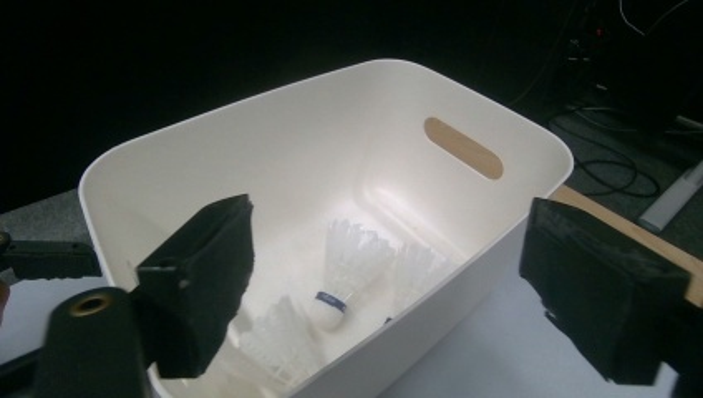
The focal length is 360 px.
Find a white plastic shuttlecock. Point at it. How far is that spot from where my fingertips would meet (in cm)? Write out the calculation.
Where the fingertips would meet: at (379, 219), depth ≈ 11.2 cm
White plastic shuttlecock: at (277, 345), depth ≈ 27.7 cm
Ahead = object depth - fingertip depth = 27.7 - 11.2 = 16.5 cm
Right of the fingertips ≈ -6.5 cm
Down from the fingertips ≈ 10.7 cm
Straight-line distance = √(ahead² + right² + down²) = √(16.5² + (-6.5)² + 10.7²) = 20.7 cm
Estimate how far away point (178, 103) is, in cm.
107.0
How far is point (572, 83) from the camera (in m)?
1.62
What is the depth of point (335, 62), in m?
1.34
